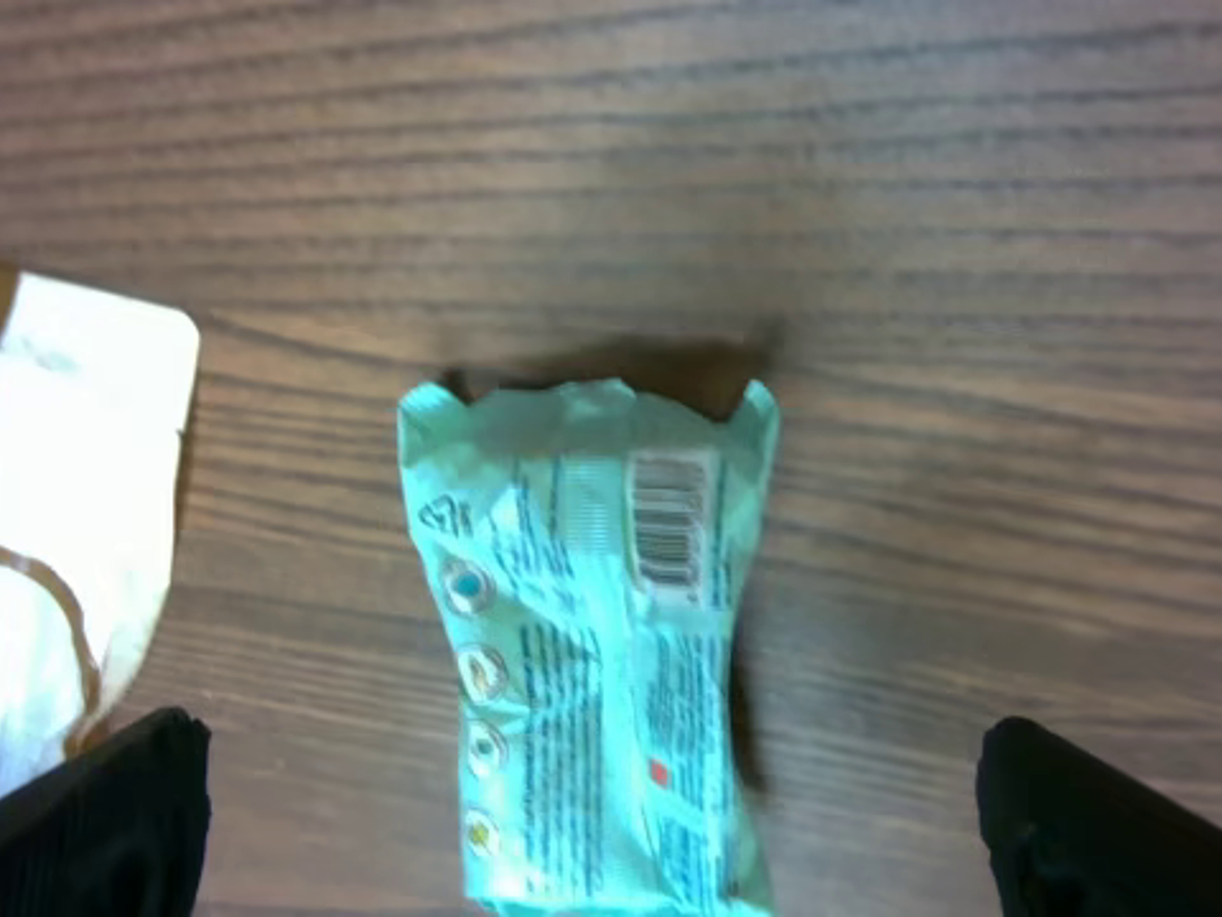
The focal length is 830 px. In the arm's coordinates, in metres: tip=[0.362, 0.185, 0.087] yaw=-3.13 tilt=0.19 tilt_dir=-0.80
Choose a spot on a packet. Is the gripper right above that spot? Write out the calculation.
Packet: pixel (599, 635)
Going straight down, the gripper lands at: (659, 550)
Gap right in the image ≈ -0.012 m
Gap up in the image ≈ -0.022 m
Image right, in the arm's axes = (cos(yaw), sin(yaw)) = (cos(-3.13), sin(-3.13)) = (-1.000, -0.012)
Image up, in the arm's axes = (-sin(yaw), cos(yaw)) = (0.012, -1.000)
Move = gap right · image right + gap up · image up = -0.012 · (-1.000, -0.012) + (-0.022) · (0.012, -1.000) = (0.012, 0.022) m
Goal = tip + move = (0.362, 0.185) + (0.012, 0.022) = (0.374, 0.207) m
Distance to move = √(0.012² + 0.022²) = 0.025 m
Lined up (within 0.02 m)? 0.025 ≥ 0.02, so no
